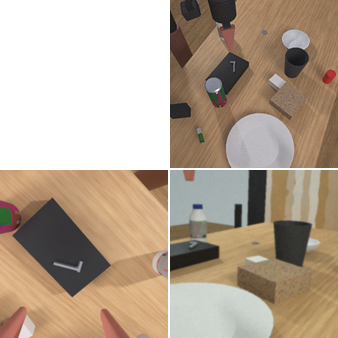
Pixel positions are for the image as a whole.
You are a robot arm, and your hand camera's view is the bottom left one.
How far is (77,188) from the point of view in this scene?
0.286 metres

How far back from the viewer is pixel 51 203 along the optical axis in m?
0.257

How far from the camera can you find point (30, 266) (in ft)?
1.009

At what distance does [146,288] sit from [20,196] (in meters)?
0.307

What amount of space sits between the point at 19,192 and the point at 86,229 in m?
0.139

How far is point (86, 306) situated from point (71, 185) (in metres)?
0.241

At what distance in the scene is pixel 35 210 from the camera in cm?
28.6

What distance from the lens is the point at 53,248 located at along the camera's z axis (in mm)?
273

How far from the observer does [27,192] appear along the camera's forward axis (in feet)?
0.915

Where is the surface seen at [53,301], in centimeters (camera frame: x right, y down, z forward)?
(-6.3, 9.9, 32.8)

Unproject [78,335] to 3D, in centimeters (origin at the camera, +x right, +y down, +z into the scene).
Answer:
(-1.1, 18.0, 35.1)

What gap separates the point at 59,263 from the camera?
0.899 ft

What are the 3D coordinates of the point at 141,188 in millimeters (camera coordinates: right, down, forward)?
(103, -119, 297)

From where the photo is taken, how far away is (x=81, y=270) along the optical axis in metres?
0.286

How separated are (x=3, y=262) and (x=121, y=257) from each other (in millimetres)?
231

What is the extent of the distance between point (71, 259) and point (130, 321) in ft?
0.656

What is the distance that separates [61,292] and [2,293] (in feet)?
0.398

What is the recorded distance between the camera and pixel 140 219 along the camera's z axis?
1.015 feet
